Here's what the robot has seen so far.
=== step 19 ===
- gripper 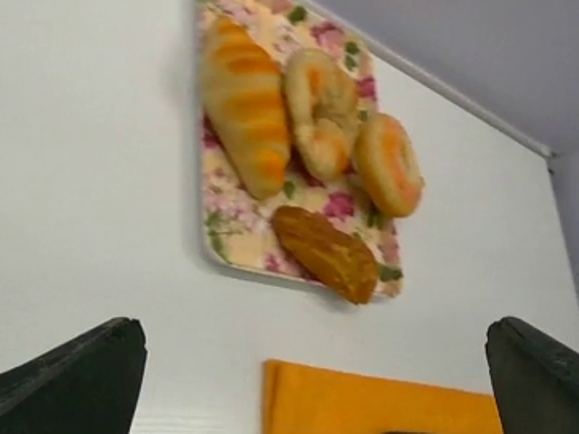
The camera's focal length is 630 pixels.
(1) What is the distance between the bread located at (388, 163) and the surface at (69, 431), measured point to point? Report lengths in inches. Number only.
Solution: 18.4
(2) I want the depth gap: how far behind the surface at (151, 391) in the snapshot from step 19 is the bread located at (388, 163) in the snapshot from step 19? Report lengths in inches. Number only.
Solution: 6.2
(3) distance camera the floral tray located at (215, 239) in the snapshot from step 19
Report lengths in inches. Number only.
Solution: 18.7
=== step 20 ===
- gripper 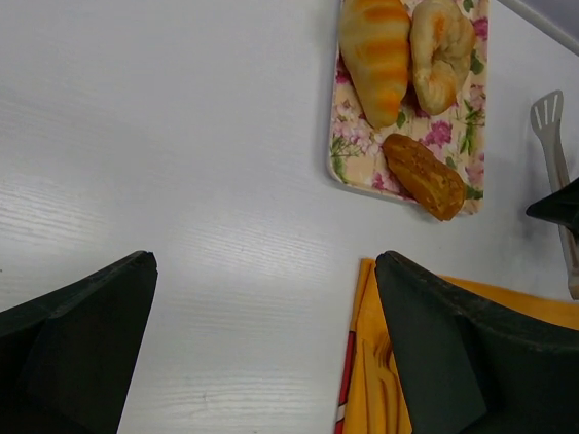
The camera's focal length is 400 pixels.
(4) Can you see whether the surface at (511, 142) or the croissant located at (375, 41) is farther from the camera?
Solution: surface at (511, 142)
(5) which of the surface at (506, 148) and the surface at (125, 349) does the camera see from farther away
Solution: surface at (506, 148)
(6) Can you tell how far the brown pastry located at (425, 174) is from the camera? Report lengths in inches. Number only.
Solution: 15.5
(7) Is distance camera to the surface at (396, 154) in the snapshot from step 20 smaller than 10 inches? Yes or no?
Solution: no
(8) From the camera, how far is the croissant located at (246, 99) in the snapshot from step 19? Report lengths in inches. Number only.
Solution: 19.1
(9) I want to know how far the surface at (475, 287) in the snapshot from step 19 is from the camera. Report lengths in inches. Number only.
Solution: 26.6
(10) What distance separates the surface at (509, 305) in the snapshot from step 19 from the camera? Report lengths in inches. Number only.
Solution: 27.8
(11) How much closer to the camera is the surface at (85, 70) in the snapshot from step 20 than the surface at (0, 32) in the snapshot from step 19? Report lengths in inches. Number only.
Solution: 5.8
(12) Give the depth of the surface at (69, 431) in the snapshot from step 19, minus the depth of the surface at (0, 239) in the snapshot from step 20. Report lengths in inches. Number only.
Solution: -5.6
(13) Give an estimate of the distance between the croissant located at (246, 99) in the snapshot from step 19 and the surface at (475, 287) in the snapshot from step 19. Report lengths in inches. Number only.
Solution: 13.6
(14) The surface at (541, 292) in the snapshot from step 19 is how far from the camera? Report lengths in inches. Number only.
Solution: 30.3
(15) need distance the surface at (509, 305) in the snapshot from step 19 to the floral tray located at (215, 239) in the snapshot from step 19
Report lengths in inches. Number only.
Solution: 15.6
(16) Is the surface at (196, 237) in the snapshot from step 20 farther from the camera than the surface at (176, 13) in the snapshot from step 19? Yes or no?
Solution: no
